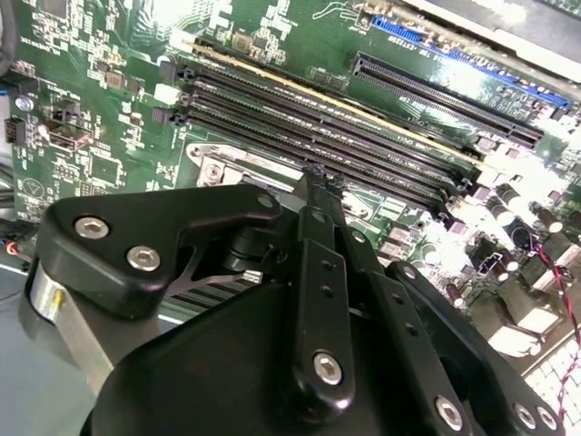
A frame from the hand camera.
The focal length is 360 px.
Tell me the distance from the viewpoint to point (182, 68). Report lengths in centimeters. about 15.1 cm
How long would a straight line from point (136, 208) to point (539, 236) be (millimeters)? about 204 mm
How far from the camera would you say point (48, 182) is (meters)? about 0.202 m
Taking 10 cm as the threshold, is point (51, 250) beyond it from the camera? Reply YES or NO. NO
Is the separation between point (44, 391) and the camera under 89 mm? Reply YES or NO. NO
